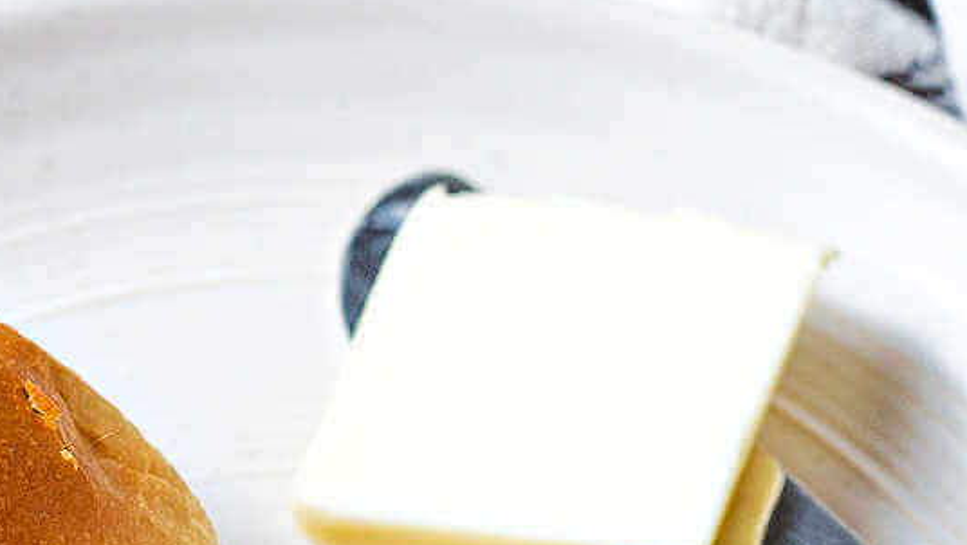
How far back from the lens is the pat of butter seen at 554,390, in inches? Answer: Approximately 15.5 in.
